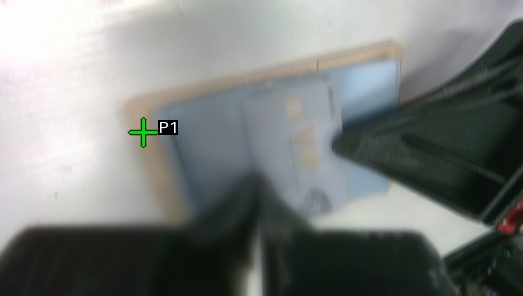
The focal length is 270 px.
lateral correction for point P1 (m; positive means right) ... -0.053
